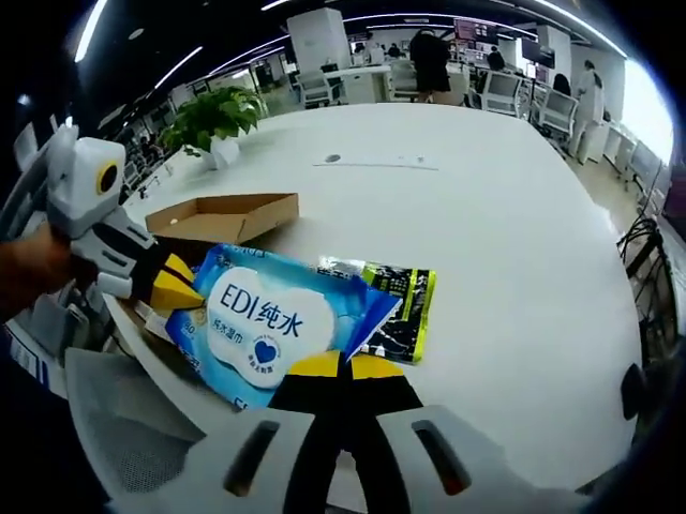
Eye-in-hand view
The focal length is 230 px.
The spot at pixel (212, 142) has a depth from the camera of 60.5 centimetres.
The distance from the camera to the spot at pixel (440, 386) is 18.6 centimetres.
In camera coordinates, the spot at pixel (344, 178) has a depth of 45.7 centimetres.
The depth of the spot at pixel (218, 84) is 447.2 centimetres.
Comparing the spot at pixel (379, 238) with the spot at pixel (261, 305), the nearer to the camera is the spot at pixel (261, 305).
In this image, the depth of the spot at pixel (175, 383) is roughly 22.4 centimetres.
